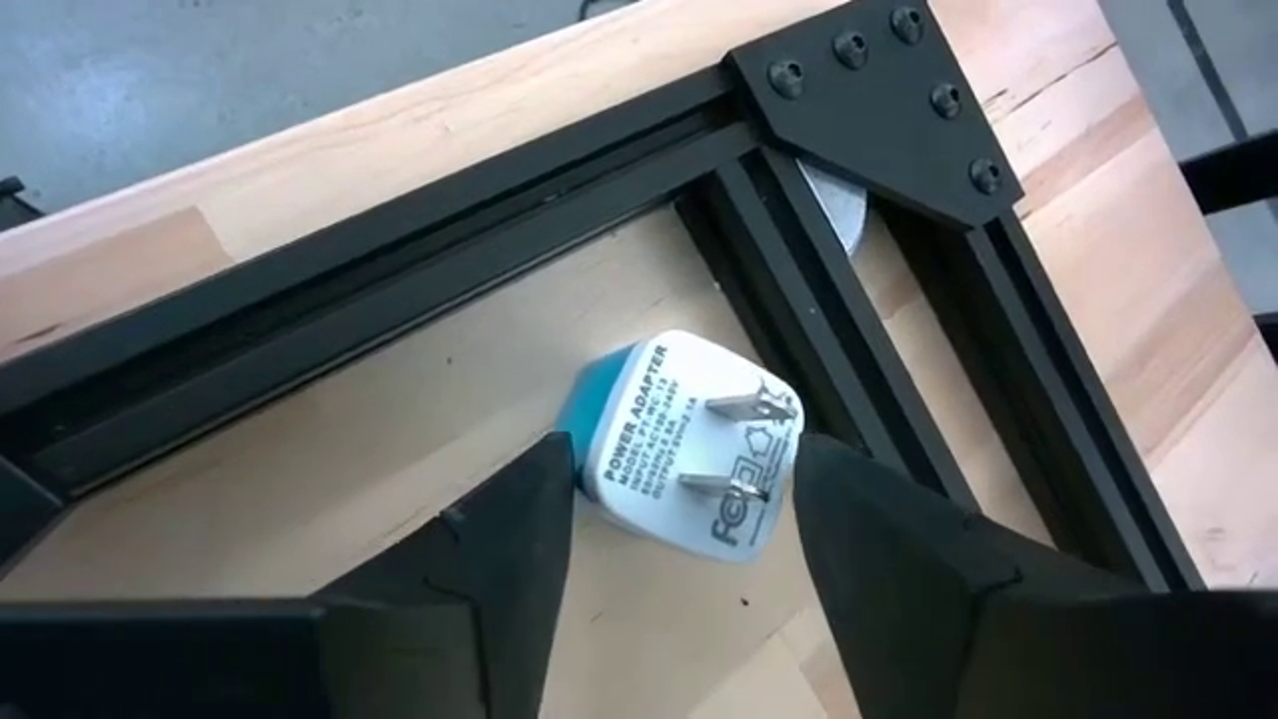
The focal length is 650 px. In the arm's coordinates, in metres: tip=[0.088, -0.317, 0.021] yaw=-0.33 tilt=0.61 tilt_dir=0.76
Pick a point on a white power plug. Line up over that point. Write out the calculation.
White power plug: at (685, 444)
Going straight down, the gripper lands at: (699, 466)
Offset right in the image ≈ -0.006 m
Offset up in the image ≈ 0.003 m
Image right, in the arm's axes = (cos(yaw), sin(yaw)) = (cos(-0.33), sin(-0.33)) = (0.946, -0.324)
Image up, in the arm's axes = (-sin(yaw), cos(yaw)) = (0.324, 0.946)
Move = offset right × image right + offset up × image up = -0.006 × (0.946, -0.324) + 0.003 × (0.324, 0.946) = (-0.005, 0.005) m
Target = tip + move = (0.088, -0.317) + (-0.005, 0.005) = (0.083, -0.312) m
Length of the move = √((-0.005)² + 0.005²) = 0.007 m
Lined up to begin with (within 0.02 m)? 0.007 < 0.02, so yes
